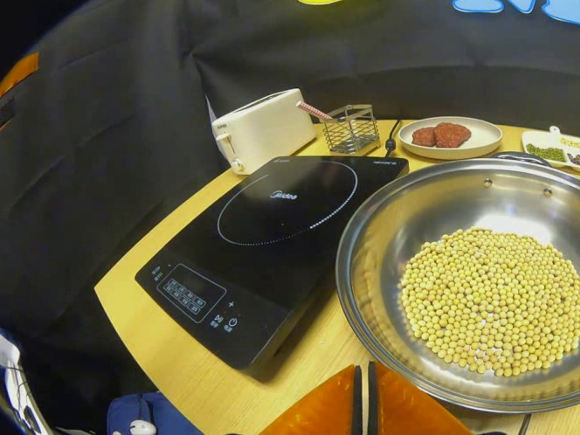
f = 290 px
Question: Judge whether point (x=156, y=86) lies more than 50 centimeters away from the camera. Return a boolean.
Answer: True

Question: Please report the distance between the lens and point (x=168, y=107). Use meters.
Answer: About 0.967 meters.

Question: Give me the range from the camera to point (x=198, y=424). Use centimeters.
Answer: 18.8 centimeters, roughly.

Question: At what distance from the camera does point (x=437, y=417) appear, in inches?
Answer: Approximately 2.6 inches.

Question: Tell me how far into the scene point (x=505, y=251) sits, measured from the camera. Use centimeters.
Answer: Roughly 21.4 centimeters from the viewpoint.

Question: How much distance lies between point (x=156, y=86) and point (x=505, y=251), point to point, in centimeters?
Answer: Roughly 121.3 centimeters.

